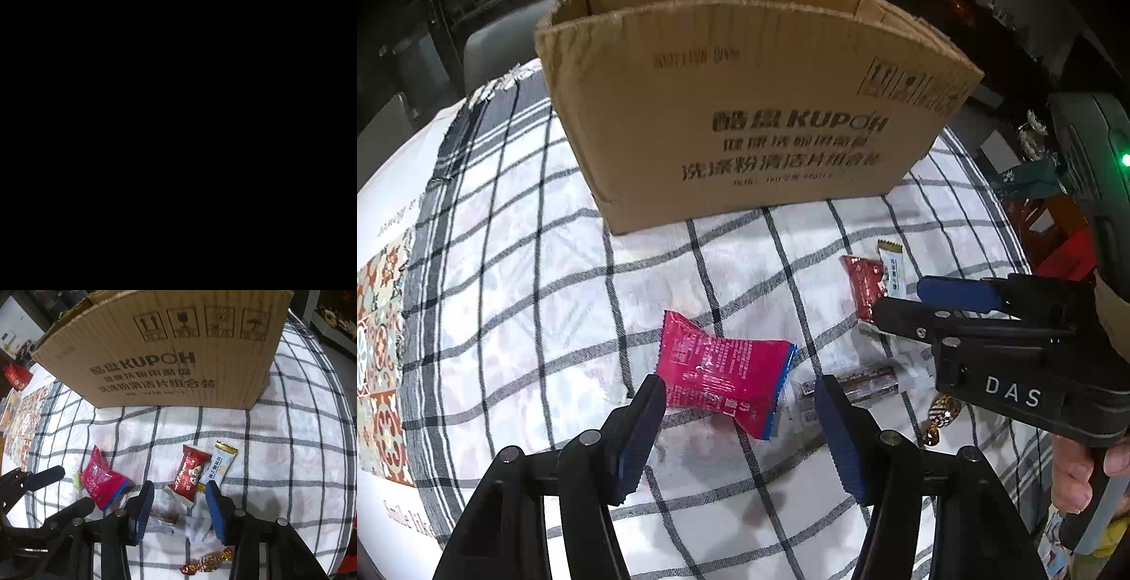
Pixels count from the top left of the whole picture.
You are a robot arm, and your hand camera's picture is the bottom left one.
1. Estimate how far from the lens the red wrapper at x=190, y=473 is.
0.148 meters
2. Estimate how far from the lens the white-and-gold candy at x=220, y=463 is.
0.153 meters
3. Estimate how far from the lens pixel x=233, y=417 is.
0.176 meters
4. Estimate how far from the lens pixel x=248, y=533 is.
0.058 meters
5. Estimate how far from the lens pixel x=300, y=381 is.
0.171 meters
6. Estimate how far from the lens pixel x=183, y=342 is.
0.090 meters
